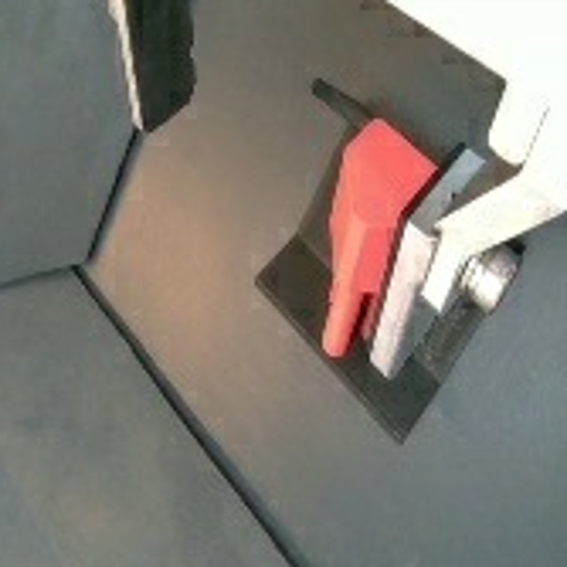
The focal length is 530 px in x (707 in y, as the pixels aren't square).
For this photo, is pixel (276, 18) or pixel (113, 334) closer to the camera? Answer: pixel (276, 18)
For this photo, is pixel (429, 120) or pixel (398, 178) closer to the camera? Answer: pixel (398, 178)
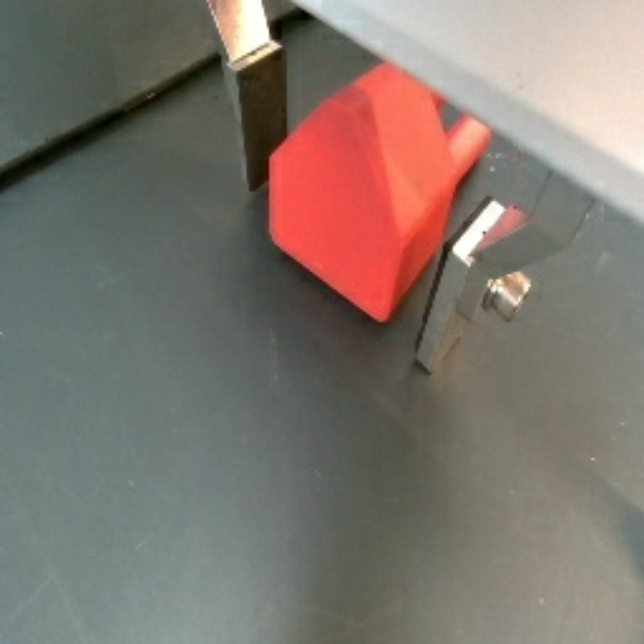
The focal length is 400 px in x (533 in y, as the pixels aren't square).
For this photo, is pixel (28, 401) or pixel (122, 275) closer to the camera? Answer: pixel (28, 401)
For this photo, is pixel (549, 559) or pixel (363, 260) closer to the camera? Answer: pixel (549, 559)
